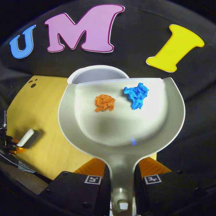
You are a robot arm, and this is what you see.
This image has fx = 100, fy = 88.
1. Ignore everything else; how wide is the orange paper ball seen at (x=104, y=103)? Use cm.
Somewhere near 3.7cm.
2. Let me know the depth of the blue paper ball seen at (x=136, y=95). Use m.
It's 0.169m away.
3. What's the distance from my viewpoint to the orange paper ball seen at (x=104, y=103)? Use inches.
I'd say 6.9in.
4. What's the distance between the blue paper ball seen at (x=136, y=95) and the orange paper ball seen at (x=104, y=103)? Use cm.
Somewhere around 6.0cm.
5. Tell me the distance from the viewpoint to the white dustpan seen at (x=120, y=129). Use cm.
The white dustpan seen at (x=120, y=129) sits about 16.3cm away.
